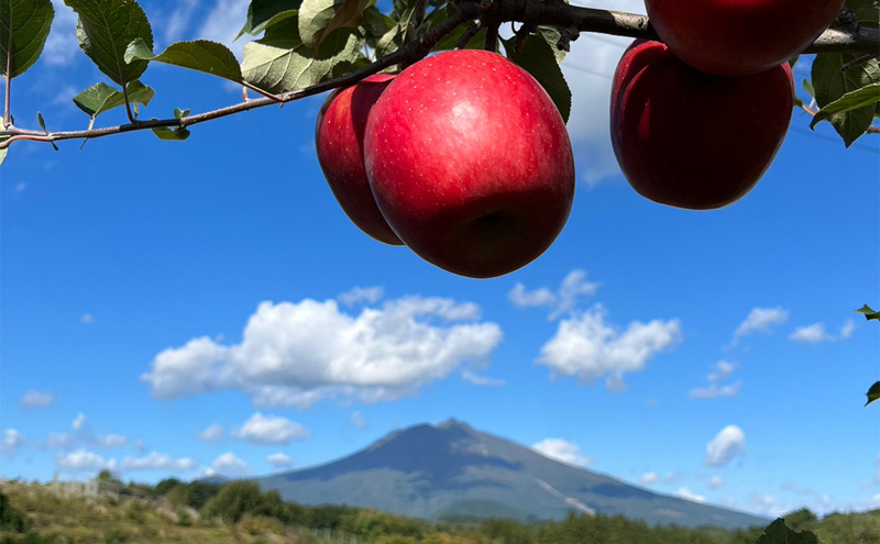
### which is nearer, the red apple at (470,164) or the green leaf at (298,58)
the red apple

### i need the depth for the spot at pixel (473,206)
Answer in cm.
47.4 centimetres

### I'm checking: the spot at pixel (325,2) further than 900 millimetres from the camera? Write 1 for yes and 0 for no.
0

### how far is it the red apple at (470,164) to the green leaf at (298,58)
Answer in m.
0.129 metres

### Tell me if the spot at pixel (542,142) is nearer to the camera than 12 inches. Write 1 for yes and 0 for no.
0

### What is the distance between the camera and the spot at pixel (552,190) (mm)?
476 millimetres

